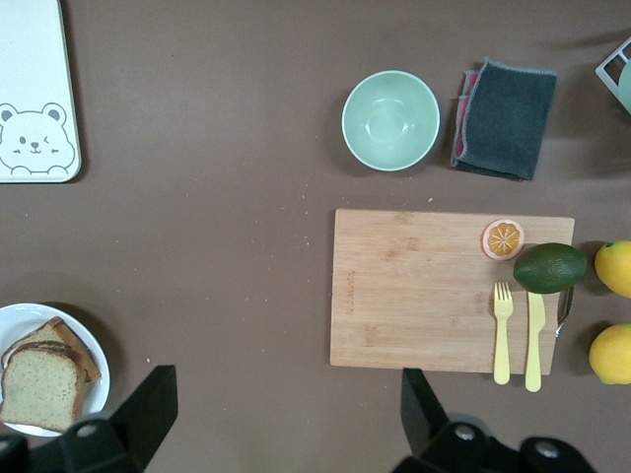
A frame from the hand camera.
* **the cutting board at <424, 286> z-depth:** 0.546 metres.
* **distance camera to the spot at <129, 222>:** 0.569 metres.
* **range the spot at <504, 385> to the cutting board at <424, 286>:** 0.212 metres.
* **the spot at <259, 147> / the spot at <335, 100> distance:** 0.124 metres.
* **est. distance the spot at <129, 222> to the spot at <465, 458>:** 0.578 metres.
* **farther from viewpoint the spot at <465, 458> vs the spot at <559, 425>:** The spot at <559, 425>.
